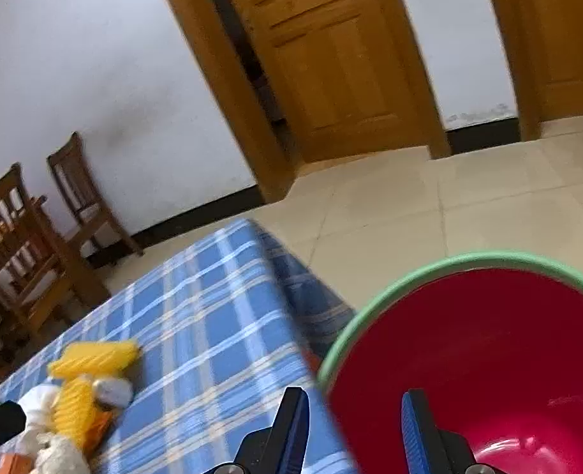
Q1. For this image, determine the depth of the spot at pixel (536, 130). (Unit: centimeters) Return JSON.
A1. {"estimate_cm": 154.9}

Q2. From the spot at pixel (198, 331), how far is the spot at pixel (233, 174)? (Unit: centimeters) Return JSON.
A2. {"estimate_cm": 184.3}

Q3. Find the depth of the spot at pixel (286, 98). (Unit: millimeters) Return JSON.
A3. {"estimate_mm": 2213}

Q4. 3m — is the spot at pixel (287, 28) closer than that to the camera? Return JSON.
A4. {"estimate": true}

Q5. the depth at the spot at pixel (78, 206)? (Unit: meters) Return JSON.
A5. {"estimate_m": 2.455}

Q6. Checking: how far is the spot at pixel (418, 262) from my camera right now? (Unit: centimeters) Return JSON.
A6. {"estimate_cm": 119.1}

